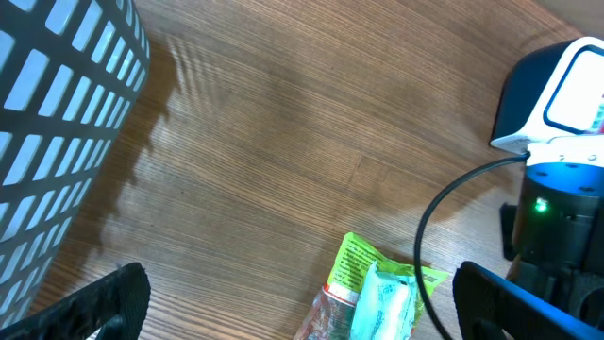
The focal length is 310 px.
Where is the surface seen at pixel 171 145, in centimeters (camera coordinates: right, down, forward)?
(-13.7, -2.6, 31.6)

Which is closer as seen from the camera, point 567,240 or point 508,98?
point 567,240

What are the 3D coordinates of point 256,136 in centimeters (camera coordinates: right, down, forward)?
(-5.1, -3.7, 33.2)

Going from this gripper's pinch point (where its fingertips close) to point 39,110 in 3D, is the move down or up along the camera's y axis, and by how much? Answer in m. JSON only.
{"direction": "up", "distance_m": 0.064}

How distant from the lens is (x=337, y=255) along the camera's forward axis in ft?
1.164

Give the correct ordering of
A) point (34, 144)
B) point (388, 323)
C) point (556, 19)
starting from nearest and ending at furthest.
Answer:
1. point (34, 144)
2. point (388, 323)
3. point (556, 19)

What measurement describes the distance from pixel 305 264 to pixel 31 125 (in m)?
0.272

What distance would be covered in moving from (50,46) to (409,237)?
36.5 centimetres

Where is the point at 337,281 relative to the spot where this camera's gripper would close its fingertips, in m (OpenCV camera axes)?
(0.037, 0.086, 0.236)

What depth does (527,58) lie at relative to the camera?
0.359 metres

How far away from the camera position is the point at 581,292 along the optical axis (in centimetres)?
18.7

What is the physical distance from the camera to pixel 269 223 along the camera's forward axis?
33.8 cm

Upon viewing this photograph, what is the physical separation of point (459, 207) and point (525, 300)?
349 millimetres

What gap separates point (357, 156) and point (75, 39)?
0.894ft

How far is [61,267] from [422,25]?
1.550 feet

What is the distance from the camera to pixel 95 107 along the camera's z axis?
21.9 centimetres

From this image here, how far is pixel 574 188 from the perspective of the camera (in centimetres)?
19.0

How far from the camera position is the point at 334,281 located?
0.332 meters

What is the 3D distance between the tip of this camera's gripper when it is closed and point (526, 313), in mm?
57

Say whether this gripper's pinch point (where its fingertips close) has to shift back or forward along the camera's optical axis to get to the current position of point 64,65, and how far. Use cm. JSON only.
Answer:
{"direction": "forward", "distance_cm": 6.2}

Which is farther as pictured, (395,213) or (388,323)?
(395,213)

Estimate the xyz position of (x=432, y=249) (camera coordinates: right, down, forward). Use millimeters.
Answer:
(160, 98, 379)

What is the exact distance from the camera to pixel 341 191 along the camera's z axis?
35.3cm

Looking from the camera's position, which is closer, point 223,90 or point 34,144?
point 34,144

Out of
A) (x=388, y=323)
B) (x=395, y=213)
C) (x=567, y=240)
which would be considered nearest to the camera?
(x=567, y=240)

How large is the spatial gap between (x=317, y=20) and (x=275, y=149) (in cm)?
15.1

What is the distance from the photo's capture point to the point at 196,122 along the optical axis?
32.0 centimetres
